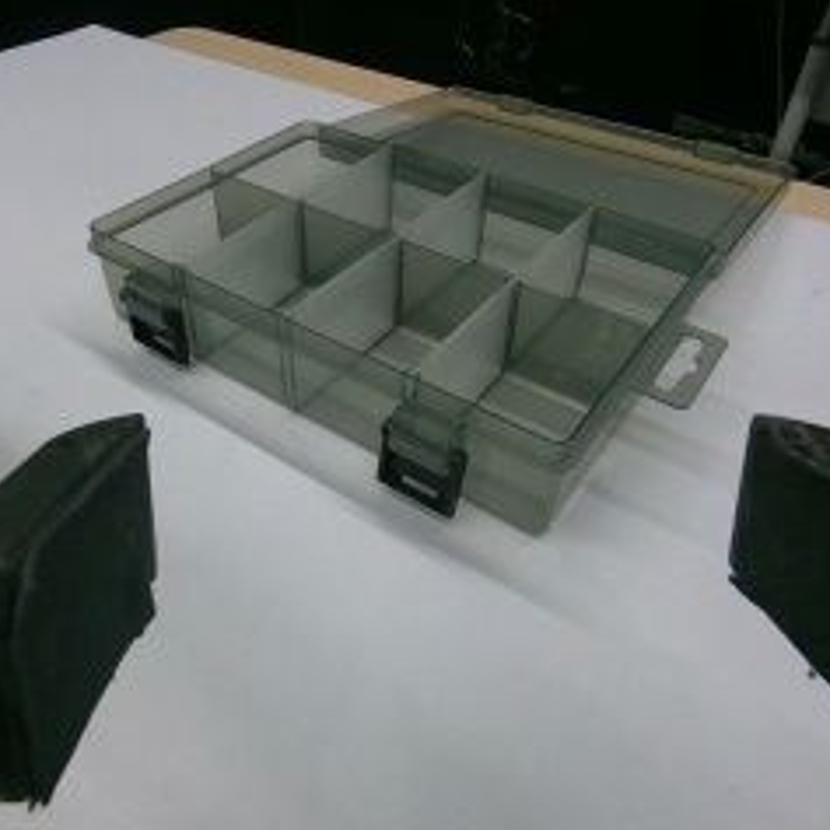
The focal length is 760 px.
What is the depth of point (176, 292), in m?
0.266
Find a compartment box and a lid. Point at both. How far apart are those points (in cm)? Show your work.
Compartment box: pixel (432, 264), depth: about 27.6 cm
Lid: pixel (691, 187), depth: about 39.3 cm
Gap across the image: about 15.6 cm
Depth gap = 39.3 - 27.6 = 11.7 cm
Distance = sqrt(gap across the image^2 + depth gap^2) = sqrt(15.6^2 + 11.7^2) = 19.5 cm
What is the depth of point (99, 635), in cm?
7.8
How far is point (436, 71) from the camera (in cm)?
157.5
